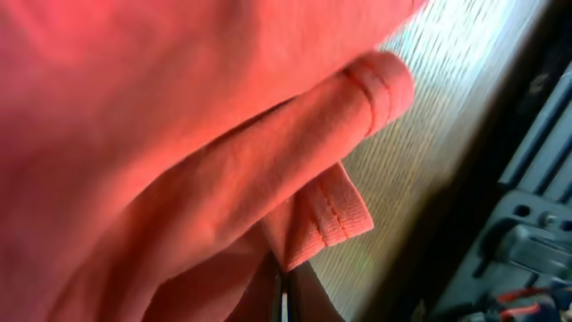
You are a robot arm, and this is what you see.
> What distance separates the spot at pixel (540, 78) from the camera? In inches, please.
Approximately 5.7 in.
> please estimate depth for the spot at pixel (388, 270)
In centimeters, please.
Approximately 18.1 cm.
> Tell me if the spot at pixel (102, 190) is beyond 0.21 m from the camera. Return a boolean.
False
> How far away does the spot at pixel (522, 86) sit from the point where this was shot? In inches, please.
Approximately 5.9 in.
